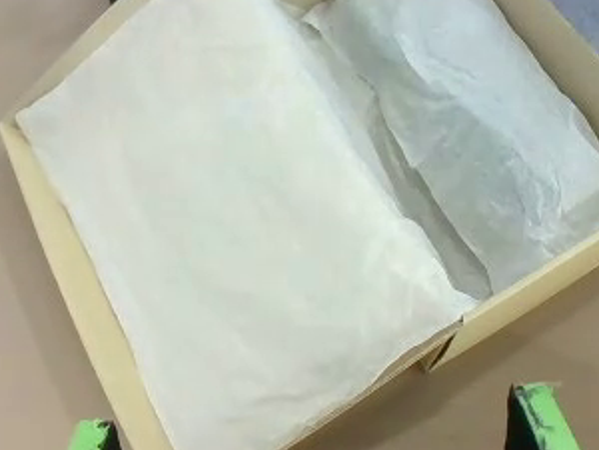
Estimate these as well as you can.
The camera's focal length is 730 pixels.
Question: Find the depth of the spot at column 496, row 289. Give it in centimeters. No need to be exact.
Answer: approx. 51cm

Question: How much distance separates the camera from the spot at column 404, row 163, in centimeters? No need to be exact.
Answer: approx. 55cm

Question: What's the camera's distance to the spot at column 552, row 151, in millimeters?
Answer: approx. 476mm

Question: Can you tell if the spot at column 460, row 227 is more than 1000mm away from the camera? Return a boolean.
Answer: false

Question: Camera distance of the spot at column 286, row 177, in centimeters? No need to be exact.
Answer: approx. 46cm

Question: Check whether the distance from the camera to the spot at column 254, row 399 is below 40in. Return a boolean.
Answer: true

